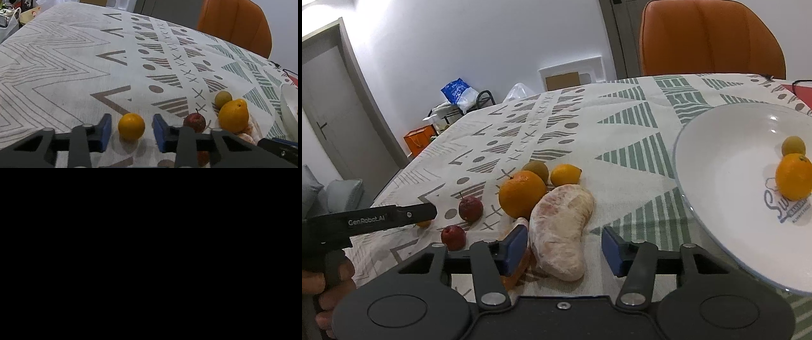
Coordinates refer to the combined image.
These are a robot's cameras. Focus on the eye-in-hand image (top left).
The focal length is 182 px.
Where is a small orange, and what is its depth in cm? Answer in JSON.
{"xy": [131, 126], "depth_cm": 15.2}
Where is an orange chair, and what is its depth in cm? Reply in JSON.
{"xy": [235, 19], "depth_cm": 72.3}
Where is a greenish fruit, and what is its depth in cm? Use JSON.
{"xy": [222, 98], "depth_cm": 22.4}
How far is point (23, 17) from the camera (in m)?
1.298
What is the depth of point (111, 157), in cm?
14.3
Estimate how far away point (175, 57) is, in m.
0.310
